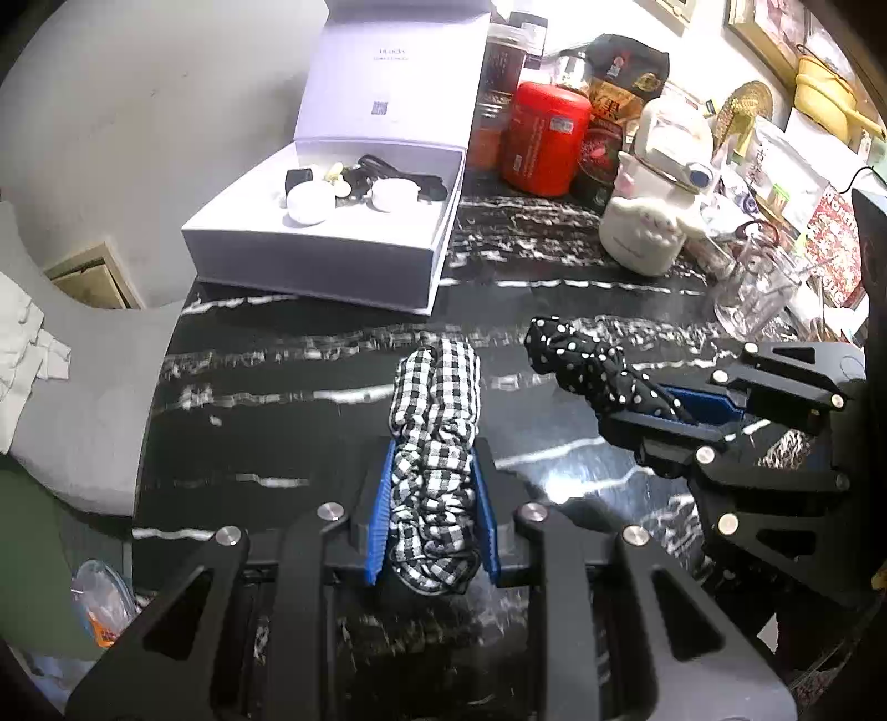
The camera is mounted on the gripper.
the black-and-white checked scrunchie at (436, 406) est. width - 1.0 in
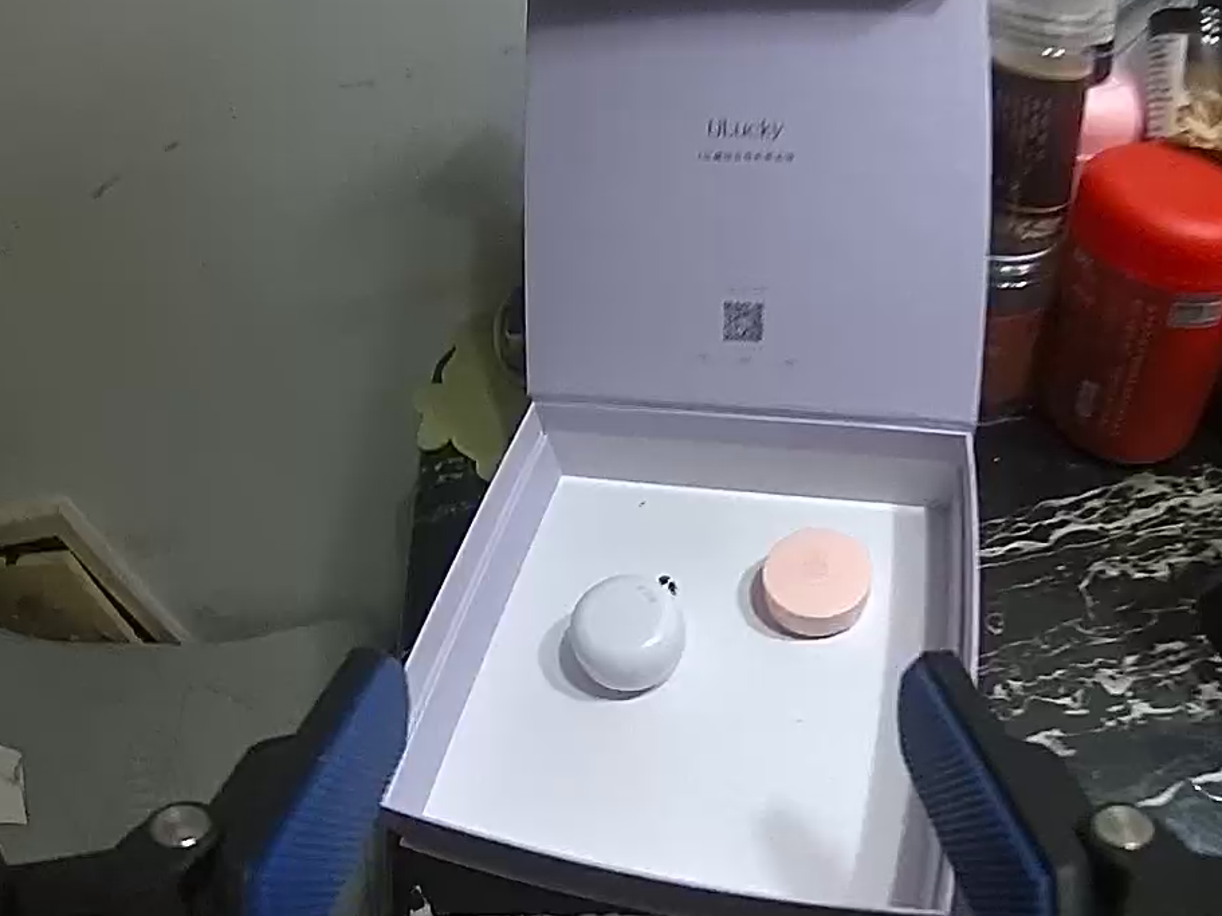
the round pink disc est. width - 2.0 in
